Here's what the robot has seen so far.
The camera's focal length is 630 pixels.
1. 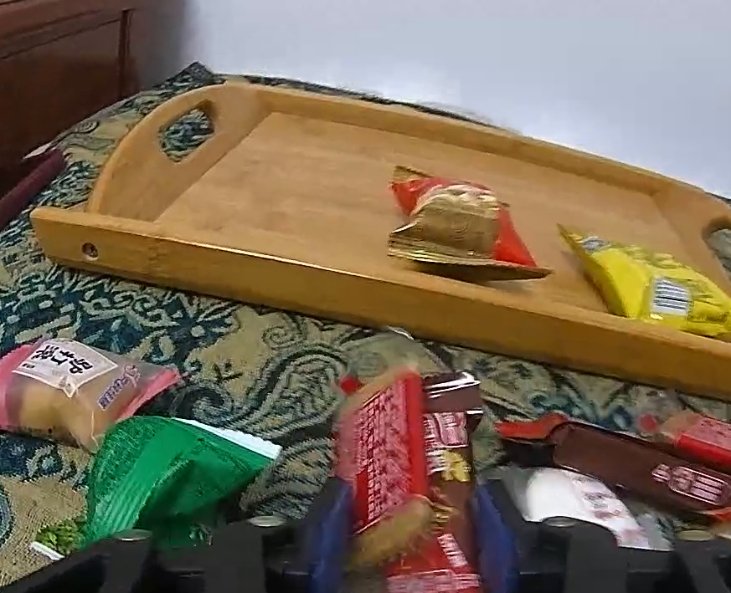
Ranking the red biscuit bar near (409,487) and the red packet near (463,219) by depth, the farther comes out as the red packet.
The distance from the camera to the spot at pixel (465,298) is 23.6 cm.
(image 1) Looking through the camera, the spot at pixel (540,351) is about 24.5 cm away.
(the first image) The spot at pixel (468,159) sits 43.2 cm from the camera.
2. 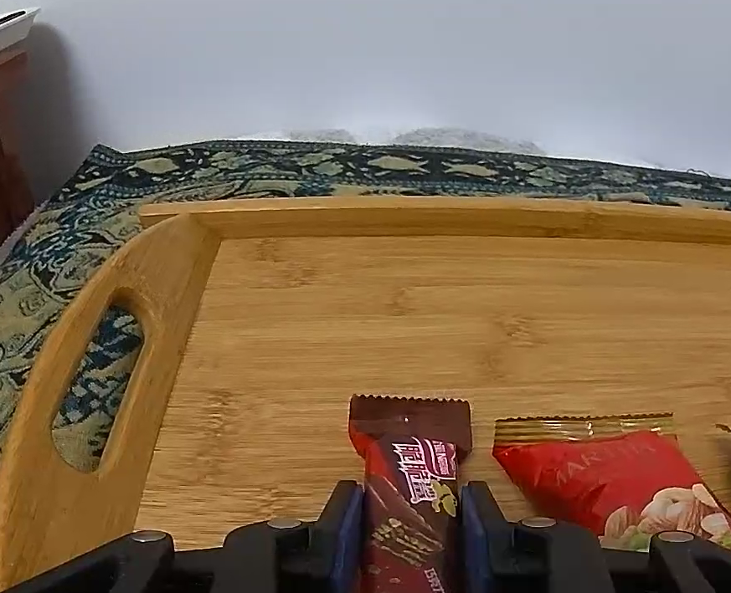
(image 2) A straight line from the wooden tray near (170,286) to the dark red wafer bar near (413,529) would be 16.0 cm long.
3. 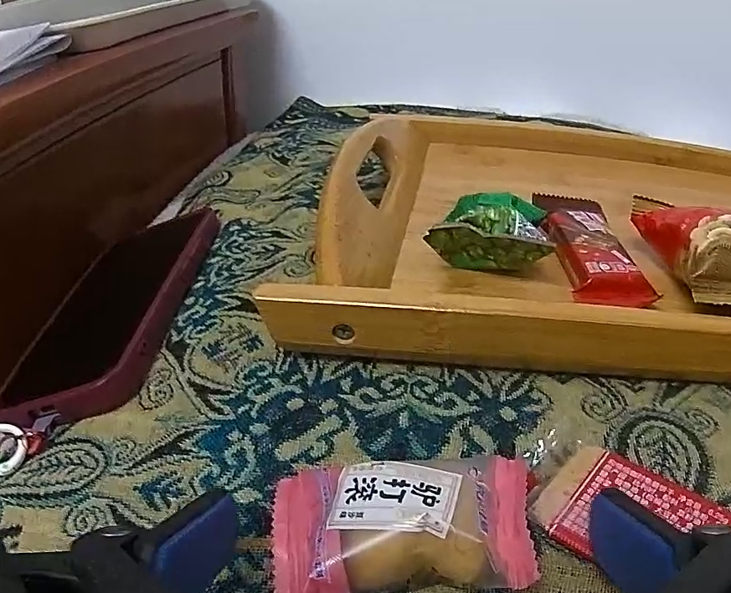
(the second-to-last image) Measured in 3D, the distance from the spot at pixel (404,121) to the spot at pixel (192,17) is 19.2 cm.
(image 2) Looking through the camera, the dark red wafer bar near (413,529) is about 14.0 cm away.
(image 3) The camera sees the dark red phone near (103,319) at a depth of 27.0 cm.
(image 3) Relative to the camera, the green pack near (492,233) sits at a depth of 24.2 cm.
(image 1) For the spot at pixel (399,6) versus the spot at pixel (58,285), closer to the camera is the spot at pixel (58,285).
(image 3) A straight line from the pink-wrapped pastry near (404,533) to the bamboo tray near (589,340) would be 10.3 cm long.
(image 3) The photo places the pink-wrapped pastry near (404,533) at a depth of 13.9 cm.
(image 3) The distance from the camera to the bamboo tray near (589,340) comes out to 20.5 cm.
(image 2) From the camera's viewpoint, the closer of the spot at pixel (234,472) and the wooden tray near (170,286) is the spot at pixel (234,472).
